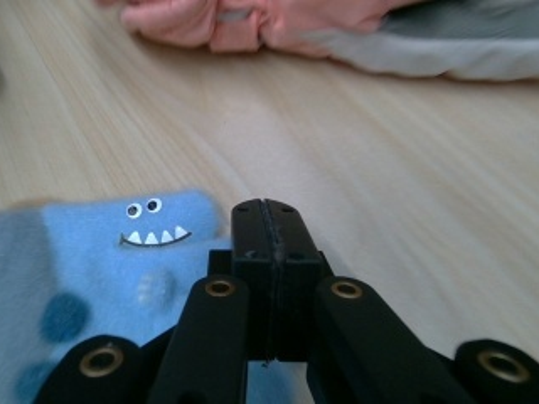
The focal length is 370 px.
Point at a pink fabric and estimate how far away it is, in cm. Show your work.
Location: (234, 26)
Endpoints: (127, 28), (376, 28)
Size in pixels = 376 − 127 = 249 px
True size ≈ 9.8 cm
Distance from the camera = focal length × true size ÷ size in pixels = 370 × 9.8 ÷ 249 = 14.6 cm
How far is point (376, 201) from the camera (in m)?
0.130
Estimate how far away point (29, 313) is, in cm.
10.8
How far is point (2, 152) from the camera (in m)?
0.155
